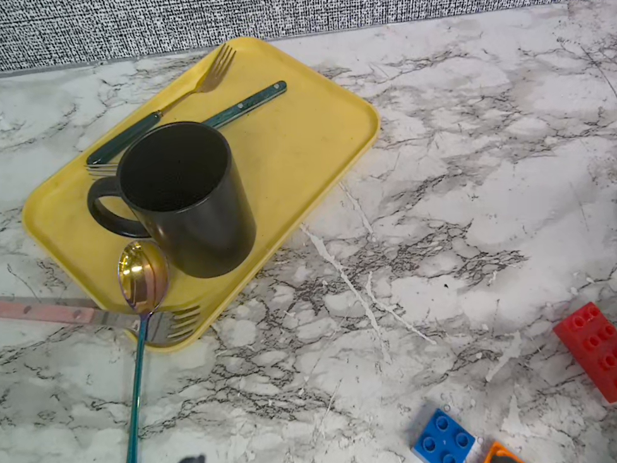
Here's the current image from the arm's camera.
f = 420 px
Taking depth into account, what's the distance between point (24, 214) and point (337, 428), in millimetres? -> Around 329 millimetres.
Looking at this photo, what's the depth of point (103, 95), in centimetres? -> Around 49.0 centimetres.
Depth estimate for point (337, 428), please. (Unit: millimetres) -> Around 306 millimetres.
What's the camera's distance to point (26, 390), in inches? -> Around 13.2 inches.
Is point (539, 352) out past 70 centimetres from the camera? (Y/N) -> N.
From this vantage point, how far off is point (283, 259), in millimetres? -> Around 371 millimetres.
